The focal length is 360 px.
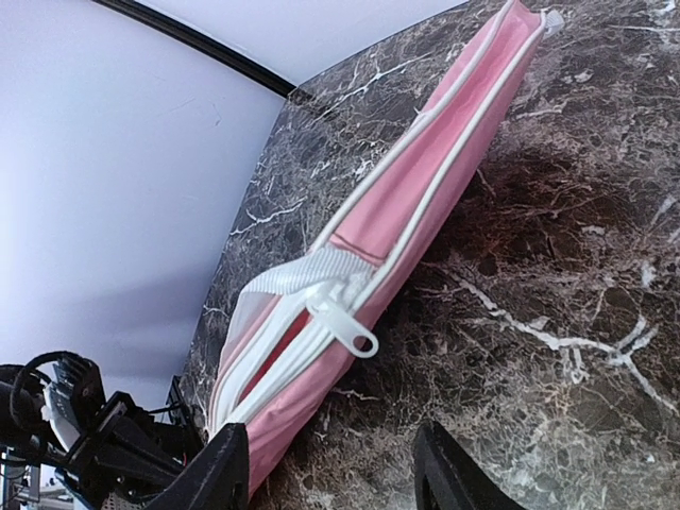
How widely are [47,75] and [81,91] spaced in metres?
0.091

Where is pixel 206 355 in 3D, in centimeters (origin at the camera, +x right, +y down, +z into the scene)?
(-22.7, 18.3, 62.6)

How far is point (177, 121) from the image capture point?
27.54 inches

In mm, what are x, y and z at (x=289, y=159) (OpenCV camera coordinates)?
(-70, -165, 612)

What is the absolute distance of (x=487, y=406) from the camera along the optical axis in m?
0.206

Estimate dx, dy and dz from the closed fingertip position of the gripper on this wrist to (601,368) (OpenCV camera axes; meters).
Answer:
(0.150, 0.010, 0.063)

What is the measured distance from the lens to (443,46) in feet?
1.212

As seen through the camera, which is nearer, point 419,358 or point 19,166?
point 419,358

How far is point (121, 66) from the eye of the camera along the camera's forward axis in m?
0.614

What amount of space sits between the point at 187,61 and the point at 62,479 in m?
0.794

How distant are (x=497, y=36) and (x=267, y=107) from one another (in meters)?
0.770

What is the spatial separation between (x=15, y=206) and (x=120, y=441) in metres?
0.602

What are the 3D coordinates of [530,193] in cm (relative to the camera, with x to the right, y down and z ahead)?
(14.4, -4.4, 23.2)

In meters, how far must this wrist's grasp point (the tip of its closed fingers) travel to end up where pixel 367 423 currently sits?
0.209

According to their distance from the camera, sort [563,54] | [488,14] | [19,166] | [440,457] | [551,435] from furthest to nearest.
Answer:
1. [19,166]
2. [488,14]
3. [563,54]
4. [551,435]
5. [440,457]

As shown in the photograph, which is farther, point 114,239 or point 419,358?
point 114,239

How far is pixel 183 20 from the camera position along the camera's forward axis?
2.092 ft

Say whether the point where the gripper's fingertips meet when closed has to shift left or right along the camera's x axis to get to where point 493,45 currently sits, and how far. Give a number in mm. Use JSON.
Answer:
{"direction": "right", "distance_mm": 63}

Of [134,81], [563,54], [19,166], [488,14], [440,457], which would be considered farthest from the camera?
[134,81]

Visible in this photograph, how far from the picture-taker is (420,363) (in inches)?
10.31

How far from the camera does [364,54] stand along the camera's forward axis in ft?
1.733

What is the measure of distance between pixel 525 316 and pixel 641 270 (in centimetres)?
8.1

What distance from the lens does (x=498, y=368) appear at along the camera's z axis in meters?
0.210

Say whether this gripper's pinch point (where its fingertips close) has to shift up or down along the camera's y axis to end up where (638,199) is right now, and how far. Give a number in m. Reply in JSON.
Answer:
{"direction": "up", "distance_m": 0.086}

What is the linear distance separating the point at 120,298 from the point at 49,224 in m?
0.214

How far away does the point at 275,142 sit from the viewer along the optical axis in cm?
70.9

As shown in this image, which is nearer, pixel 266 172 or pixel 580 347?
pixel 580 347
